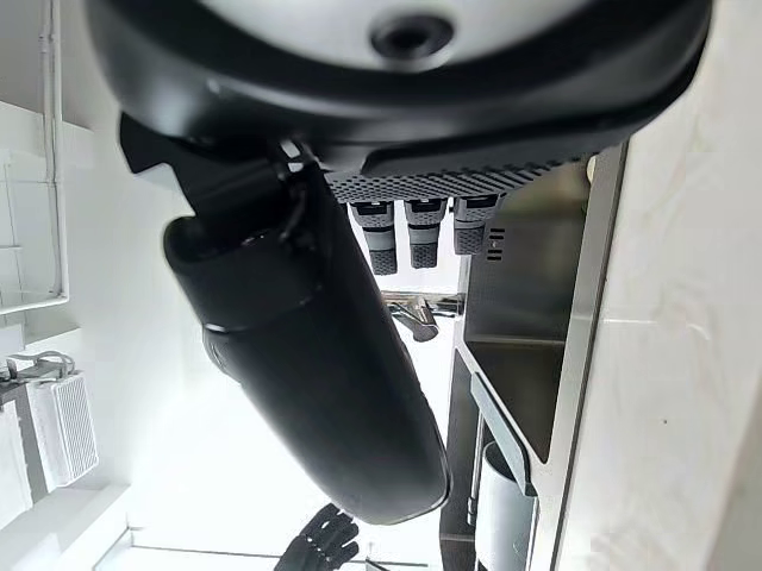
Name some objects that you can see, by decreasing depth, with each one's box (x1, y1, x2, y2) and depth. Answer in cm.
- stainless steel sink: [441, 148, 625, 571], 49.5 cm
- white cylindrical container: [475, 441, 535, 571], 34.8 cm

